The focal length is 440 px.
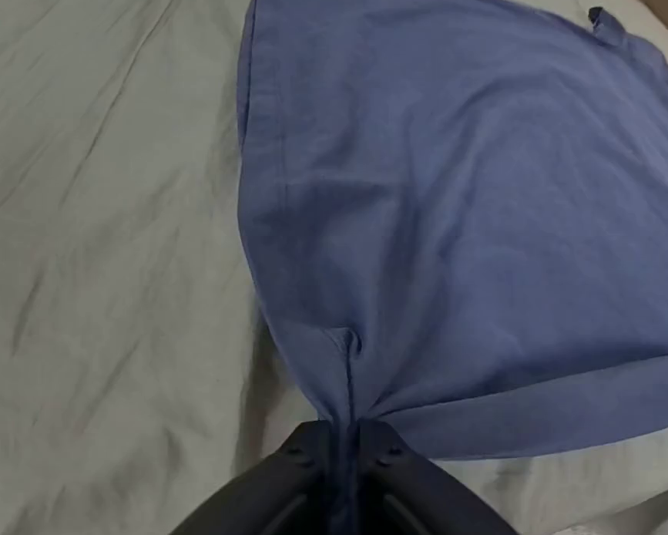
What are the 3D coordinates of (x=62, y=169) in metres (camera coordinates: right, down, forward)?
(-0.155, -0.053, 0.214)

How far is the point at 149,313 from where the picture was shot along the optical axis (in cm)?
18.9

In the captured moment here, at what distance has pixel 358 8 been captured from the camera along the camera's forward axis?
33.9 cm

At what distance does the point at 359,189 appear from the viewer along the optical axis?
0.230 m

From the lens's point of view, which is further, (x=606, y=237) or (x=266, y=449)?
(x=606, y=237)

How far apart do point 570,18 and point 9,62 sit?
0.639m

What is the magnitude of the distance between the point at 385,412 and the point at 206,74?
240 millimetres

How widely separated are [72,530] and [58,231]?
0.142m

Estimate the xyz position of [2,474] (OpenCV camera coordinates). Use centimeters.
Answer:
(-13.9, 9.0, 13.8)

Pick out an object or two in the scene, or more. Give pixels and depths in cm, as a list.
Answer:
- shirt (471,190): 25.2 cm

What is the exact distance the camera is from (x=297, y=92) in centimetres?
26.8

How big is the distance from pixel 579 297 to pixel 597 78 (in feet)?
0.959

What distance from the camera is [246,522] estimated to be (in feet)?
0.228

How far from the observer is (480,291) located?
0.219m

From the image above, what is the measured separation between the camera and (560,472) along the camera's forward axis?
19.1cm

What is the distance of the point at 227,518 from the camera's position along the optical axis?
7.0 cm

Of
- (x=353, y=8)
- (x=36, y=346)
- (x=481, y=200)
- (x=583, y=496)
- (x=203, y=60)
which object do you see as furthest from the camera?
(x=353, y=8)

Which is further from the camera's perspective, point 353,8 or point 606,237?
point 353,8
